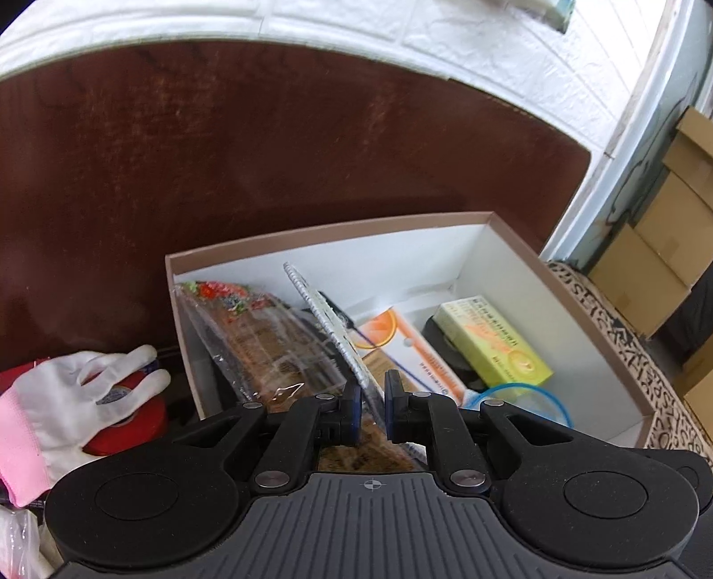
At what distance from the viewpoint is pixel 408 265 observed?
0.31 meters

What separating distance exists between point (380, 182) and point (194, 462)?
0.22 meters

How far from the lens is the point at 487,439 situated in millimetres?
87

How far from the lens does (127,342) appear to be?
20.6cm

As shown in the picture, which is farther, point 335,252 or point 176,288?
point 335,252

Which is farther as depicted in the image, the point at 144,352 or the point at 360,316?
the point at 360,316

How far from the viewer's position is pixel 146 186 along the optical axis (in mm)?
145

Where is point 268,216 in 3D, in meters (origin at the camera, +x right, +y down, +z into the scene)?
(-0.067, -0.057, 0.208)

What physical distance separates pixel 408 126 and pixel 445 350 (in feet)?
0.65

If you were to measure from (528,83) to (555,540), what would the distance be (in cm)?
39.8

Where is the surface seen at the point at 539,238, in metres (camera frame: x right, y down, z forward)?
(0.274, -0.104, 0.483)

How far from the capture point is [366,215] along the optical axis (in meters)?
0.26

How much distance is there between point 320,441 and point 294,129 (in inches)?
6.54

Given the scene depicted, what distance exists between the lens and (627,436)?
0.698ft

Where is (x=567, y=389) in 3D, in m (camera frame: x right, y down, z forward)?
(0.195, 0.086, 0.282)

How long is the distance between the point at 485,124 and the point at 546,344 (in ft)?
0.71

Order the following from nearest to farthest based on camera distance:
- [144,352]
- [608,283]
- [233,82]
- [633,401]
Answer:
[233,82], [144,352], [633,401], [608,283]

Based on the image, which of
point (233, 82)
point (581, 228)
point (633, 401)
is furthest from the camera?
point (581, 228)

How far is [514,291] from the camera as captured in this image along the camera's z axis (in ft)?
1.05

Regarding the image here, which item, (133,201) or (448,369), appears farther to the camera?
(448,369)

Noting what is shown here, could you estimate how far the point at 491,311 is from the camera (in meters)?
0.33

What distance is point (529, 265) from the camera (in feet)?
0.98

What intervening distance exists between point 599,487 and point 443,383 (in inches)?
8.95
